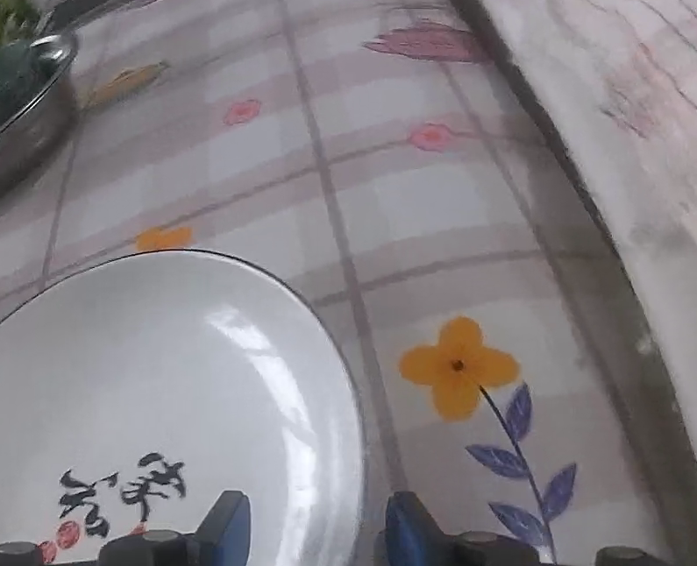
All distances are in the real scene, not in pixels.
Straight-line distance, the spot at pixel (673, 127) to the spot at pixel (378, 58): 196 mm.
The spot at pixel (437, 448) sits 185 mm from the camera.
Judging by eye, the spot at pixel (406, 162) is 272 mm from the camera.
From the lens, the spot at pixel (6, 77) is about 360 mm away.
